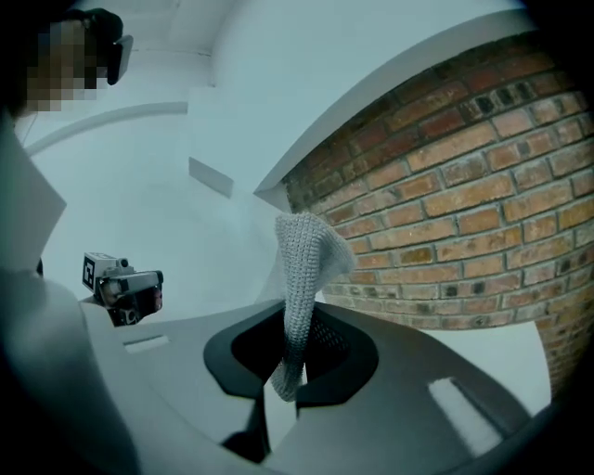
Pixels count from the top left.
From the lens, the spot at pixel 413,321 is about 34.1cm away.
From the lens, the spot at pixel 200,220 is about 53.6cm away.
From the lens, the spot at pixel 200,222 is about 53.8cm away.
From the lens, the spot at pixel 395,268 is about 36.4cm away.
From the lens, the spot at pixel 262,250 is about 56.3cm away.
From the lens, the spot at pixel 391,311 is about 39.8cm away.
